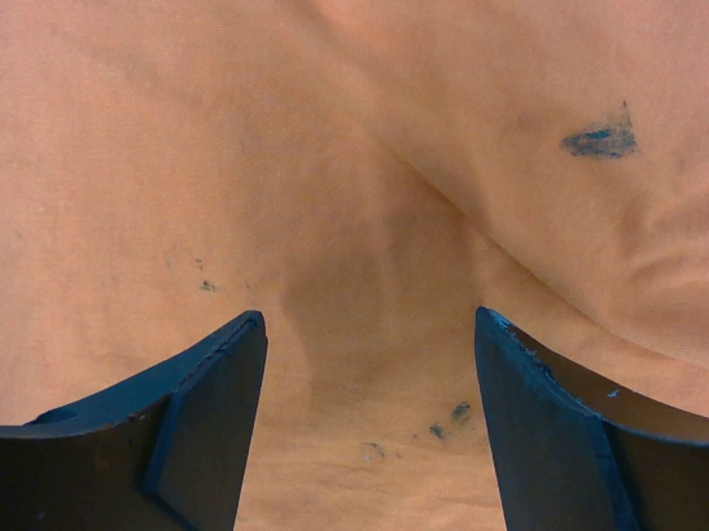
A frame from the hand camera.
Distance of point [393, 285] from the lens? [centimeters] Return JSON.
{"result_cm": 15.3}

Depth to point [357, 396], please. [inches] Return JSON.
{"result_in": 6.3}

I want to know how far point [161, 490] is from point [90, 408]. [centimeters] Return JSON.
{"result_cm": 1.7}

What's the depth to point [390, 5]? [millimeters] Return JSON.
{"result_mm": 141}

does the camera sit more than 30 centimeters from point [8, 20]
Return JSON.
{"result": false}

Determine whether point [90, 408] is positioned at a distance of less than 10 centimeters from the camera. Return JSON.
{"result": true}

